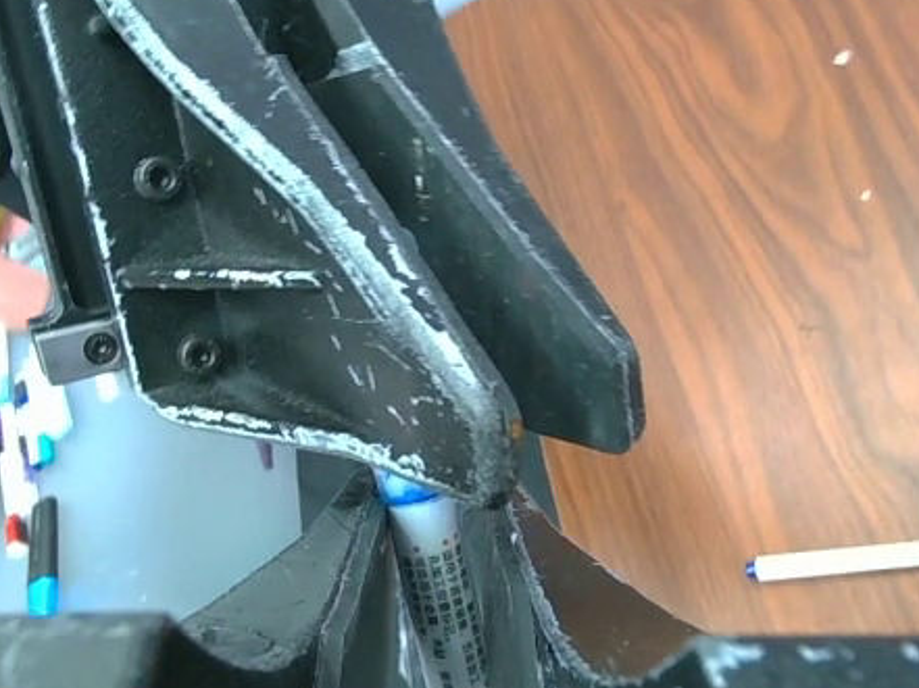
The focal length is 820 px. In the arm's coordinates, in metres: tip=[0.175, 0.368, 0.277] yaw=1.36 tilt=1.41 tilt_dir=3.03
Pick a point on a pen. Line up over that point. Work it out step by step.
Pen: pixel (895, 555)
Where the gripper would land: (438, 480)
Offset right in the image ≈ 0.060 m
Offset up in the image ≈ 0.041 m (measured parallel to the ground, though from here the point appears below the landing spot)
Image right, in the arm's axes = (cos(yaw), sin(yaw)) = (cos(1.36), sin(1.36)) = (0.209, 0.978)
Image up, in the arm's axes = (-sin(yaw), cos(yaw)) = (-0.978, 0.209)
Move = offset right * image right + offset up * image up = 0.060 * (0.209, 0.978) + 0.041 * (-0.978, 0.209) = (-0.028, 0.067) m
Goal = tip + move = (0.175, 0.368) + (-0.028, 0.067) = (0.147, 0.435) m
Distance to move = sqrt((-0.028)^2 + 0.067^2) = 0.073 m
Lined up before moving (within 0.02 m)? 0.073 >= 0.02, so no
